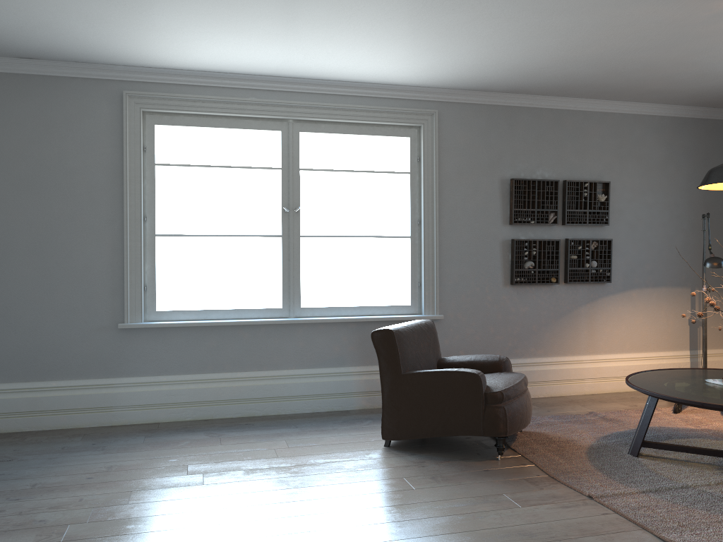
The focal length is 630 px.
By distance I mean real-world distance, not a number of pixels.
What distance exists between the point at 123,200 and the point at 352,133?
6.35 ft

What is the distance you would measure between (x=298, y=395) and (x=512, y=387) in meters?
1.91

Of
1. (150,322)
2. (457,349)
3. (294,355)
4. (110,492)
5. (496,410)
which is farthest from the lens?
(457,349)

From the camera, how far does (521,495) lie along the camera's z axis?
3.28 metres

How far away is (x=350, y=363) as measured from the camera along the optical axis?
208 inches

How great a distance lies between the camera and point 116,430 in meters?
4.62

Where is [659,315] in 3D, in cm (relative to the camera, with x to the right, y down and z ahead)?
(289, 47, 607)

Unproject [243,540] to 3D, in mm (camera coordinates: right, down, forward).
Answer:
(-521, 1205, 2759)

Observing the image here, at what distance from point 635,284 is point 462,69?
2.75 metres

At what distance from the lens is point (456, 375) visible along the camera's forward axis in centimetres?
391

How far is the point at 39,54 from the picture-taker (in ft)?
14.8

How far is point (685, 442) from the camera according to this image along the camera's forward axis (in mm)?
4165

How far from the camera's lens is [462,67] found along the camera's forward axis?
484 cm

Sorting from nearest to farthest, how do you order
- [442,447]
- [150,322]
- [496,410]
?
1. [496,410]
2. [442,447]
3. [150,322]

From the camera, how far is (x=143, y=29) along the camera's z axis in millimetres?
4028

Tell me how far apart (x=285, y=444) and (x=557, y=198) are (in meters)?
3.30

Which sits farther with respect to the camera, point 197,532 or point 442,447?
point 442,447

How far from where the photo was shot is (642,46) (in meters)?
4.41

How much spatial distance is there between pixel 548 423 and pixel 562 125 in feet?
9.12

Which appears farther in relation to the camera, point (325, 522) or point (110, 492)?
point (110, 492)

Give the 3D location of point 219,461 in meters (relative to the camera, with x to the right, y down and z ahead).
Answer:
(-0.87, 1.21, 3.87)

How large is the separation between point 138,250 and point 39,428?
149cm
